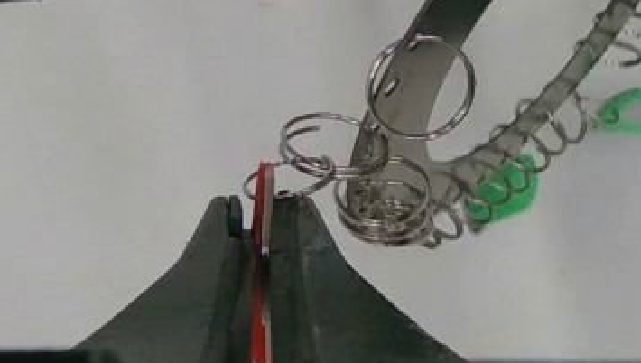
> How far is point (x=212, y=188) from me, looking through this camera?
Somewhere near 19.1 inches.
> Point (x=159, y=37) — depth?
Around 18.5 inches.
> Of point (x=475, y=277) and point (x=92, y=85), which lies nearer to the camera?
The closer one is point (x=475, y=277).
